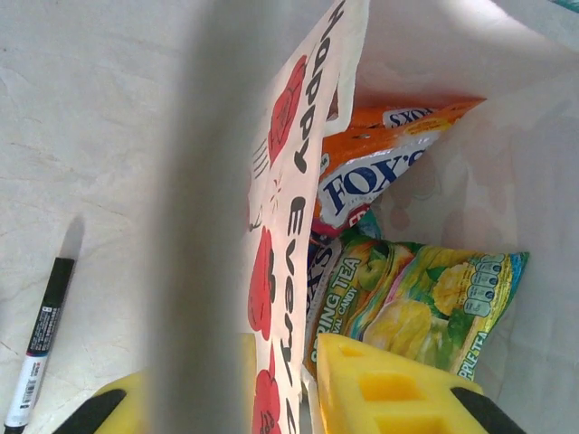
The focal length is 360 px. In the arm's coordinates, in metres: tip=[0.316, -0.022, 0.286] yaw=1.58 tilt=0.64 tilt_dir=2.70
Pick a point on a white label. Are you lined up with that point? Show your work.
White label: at (28, 387)
Where the gripper would land if it went straight down: (201, 283)
Gap right in the picture ≈ -0.138 m
Gap up in the picture ≈ -0.080 m
Picture right, in the arm's axes = (cos(yaw), sin(yaw)) = (cos(1.58), sin(1.58)) = (-0.009, 1.000)
Picture up, in the arm's axes = (-sin(yaw), cos(yaw)) = (-1.000, -0.009)
Move = gap right · picture right + gap up · picture up = -0.138 · (-0.009, 1.000) + (-0.080) · (-1.000, -0.009) = (0.081, -0.137) m
Goal = tip + move = (0.316, -0.022) + (0.081, -0.137) = (0.397, -0.159) m
Distance to move = √(0.081² + (-0.137)²) = 0.159 m
Lined up (within 0.02 m)? 0.159 ≥ 0.02, so no
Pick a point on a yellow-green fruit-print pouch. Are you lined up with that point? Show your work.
Yellow-green fruit-print pouch: at (425, 303)
Where the gripper would land if it went straight down: (201, 283)
Gap right in the picture ≈ 0.102 m
Gap up in the picture ≈ -0.001 m
Picture right, in the arm's axes = (cos(yaw), sin(yaw)) = (cos(1.58), sin(1.58)) = (-0.009, 1.000)
Picture up, in the arm's axes = (-sin(yaw), cos(yaw)) = (-1.000, -0.009)
Move = gap right · picture right + gap up · picture up = 0.102 · (-0.009, 1.000) + (-0.001) · (-1.000, -0.009) = (0.000, 0.102) m
Goal = tip + move = (0.316, -0.022) + (0.000, 0.102) = (0.316, 0.080) m
Distance to move = √(0.000² + 0.102²) = 0.102 m
Lined up (within 0.02 m)? 0.102 ≥ 0.02, so no
